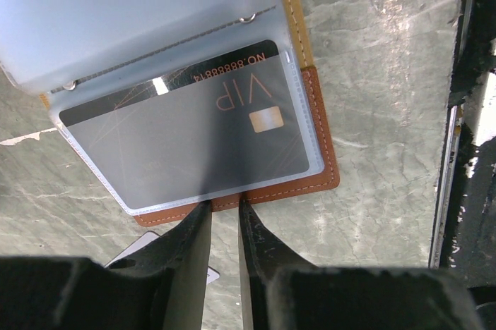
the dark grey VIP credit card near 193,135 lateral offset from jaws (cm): 1 left
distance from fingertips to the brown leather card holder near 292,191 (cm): 3
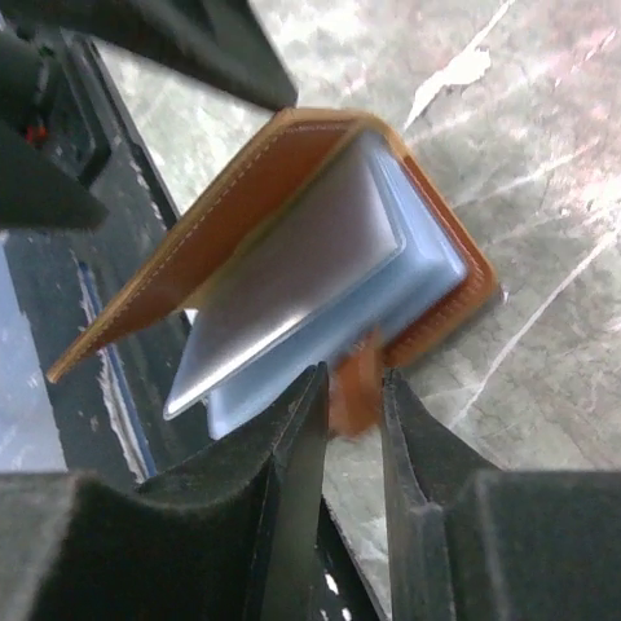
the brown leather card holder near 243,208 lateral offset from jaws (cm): 3 left
